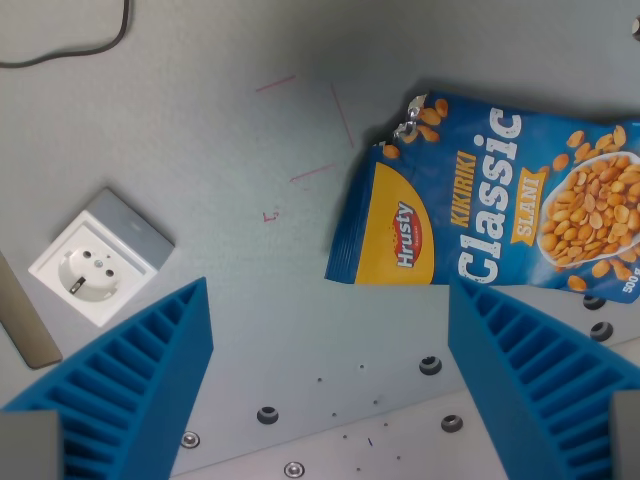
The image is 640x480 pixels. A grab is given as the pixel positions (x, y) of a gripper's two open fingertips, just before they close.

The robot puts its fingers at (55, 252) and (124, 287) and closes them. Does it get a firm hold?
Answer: No

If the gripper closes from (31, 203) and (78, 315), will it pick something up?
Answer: No

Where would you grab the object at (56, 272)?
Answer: [[84, 194], [126, 308]]

